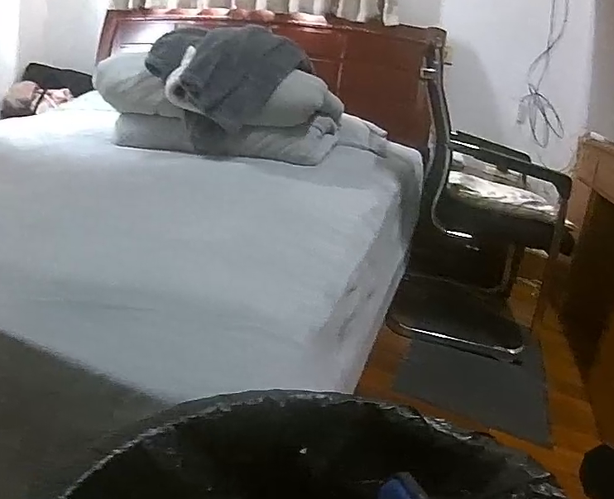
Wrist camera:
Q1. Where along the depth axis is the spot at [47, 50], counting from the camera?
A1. about 2.65 metres

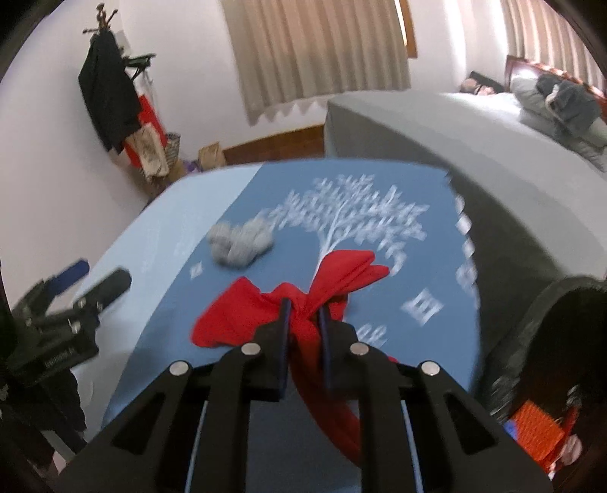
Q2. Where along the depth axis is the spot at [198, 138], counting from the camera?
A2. about 1.79 metres

